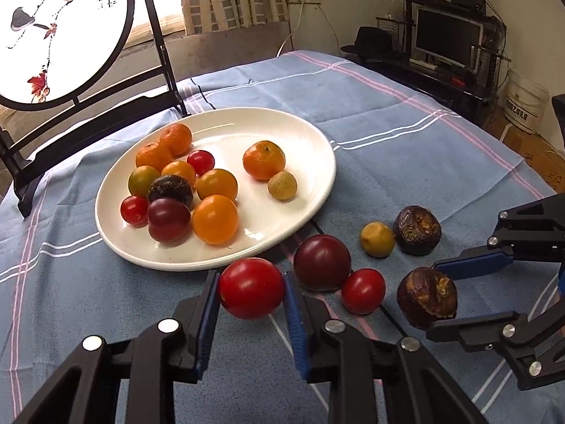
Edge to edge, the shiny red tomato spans 29 mm.
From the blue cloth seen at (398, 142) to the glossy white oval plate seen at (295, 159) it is 155 mm.
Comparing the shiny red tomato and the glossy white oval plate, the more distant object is the glossy white oval plate.
